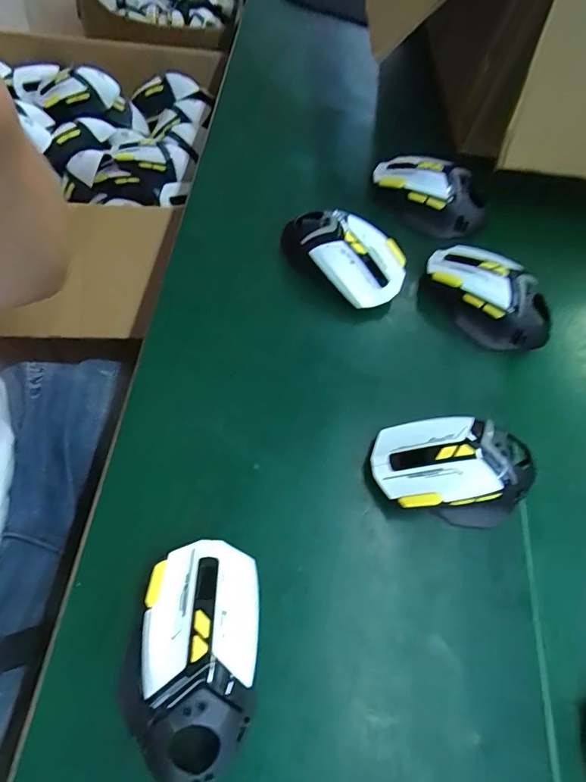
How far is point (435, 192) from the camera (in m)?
0.410
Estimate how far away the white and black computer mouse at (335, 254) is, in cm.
38.8
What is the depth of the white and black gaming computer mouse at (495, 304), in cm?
37.4
